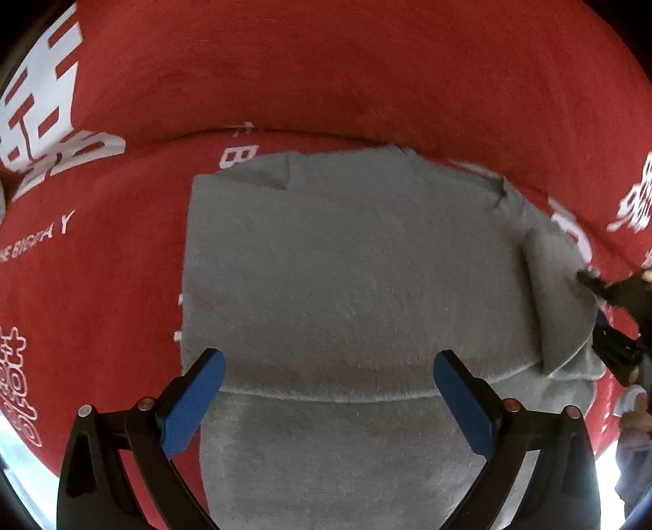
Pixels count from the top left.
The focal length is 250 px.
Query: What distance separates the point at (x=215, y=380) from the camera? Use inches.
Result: 3.9
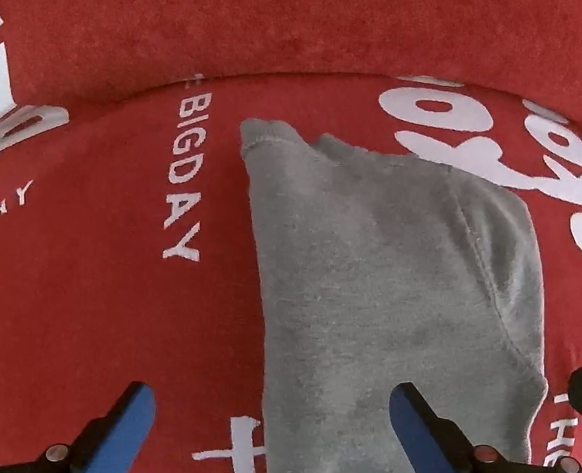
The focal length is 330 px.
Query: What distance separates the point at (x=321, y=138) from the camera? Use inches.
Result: 10.1
